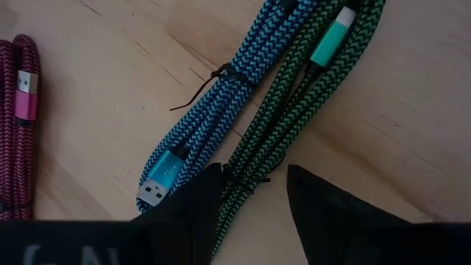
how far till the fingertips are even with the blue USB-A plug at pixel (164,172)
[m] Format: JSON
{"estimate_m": 0.010}
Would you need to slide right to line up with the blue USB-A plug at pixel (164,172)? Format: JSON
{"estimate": false}
